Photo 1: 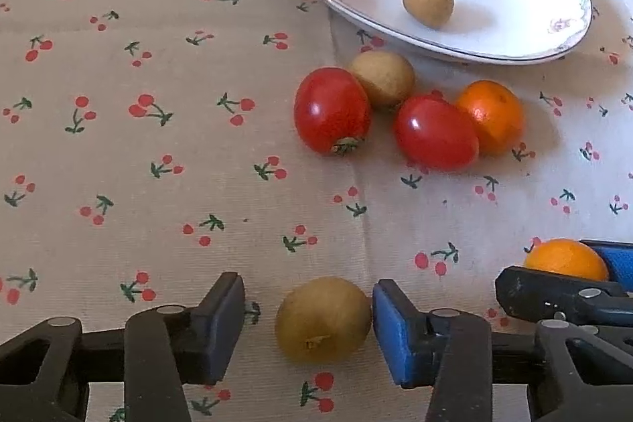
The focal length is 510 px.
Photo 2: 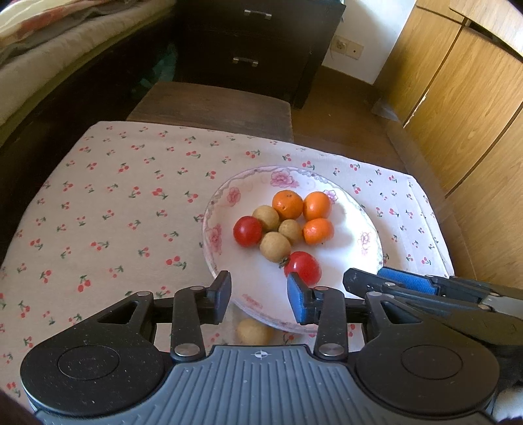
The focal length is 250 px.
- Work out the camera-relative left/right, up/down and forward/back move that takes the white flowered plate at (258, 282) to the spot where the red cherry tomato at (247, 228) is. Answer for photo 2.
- 1.0 centimeters to the left, then 4.9 centimeters up, then 0.5 centimeters forward
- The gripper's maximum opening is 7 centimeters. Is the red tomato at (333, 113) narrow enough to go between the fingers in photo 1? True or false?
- True
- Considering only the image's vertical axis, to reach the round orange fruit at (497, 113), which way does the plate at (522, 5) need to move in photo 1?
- Down
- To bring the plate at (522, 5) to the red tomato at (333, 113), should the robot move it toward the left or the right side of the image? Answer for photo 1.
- Left
